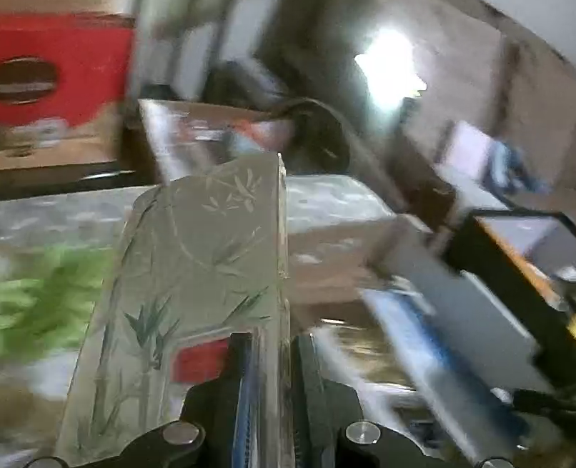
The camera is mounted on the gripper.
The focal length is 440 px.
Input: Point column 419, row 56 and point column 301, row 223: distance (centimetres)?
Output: Approximately 80.1 centimetres
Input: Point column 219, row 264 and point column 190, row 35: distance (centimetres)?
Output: Approximately 107.4 centimetres
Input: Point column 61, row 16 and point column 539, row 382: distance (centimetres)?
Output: Approximately 71.8 centimetres
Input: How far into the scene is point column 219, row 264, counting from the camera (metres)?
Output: Approximately 0.162 metres
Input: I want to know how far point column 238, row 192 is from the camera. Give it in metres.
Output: Approximately 0.185 metres
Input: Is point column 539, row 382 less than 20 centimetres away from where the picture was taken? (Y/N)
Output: N
